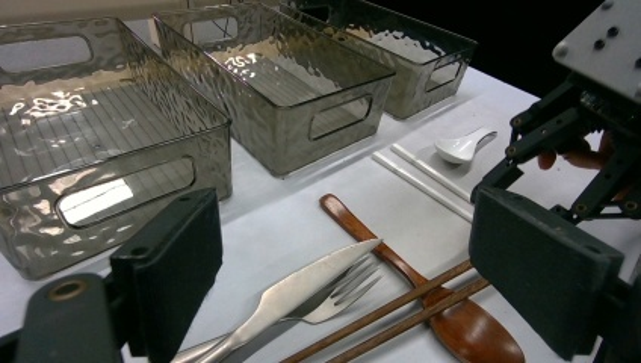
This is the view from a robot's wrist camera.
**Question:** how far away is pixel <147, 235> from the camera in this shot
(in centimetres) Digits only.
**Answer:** 7.0

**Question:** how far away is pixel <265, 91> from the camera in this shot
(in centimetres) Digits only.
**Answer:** 42.8

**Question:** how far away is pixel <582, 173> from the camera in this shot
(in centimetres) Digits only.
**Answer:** 38.7

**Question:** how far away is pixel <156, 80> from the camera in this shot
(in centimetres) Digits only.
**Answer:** 33.8

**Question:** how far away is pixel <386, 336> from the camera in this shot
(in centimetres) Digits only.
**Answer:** 20.3

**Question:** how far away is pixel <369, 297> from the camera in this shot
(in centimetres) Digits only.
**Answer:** 23.5

